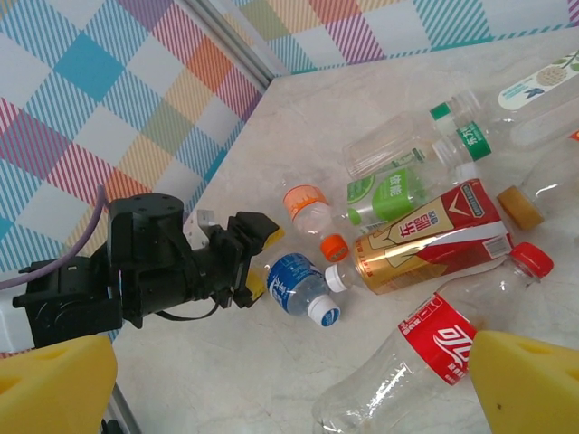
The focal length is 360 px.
To fit around the white cap at [322, 309], the fingers should spread 3.2cm.
Looking through the camera, the blue lemon-label bottle at [296, 284] is about 39.5cm away.
The range from the camera to the white label at [534, 86] is 33.2cm.
The white cap at [322, 309] lies at roughly 38.3cm from the camera.
A string stretched from the white label at [534, 86] to the blue lemon-label bottle at [296, 284] would measure 30.4cm.
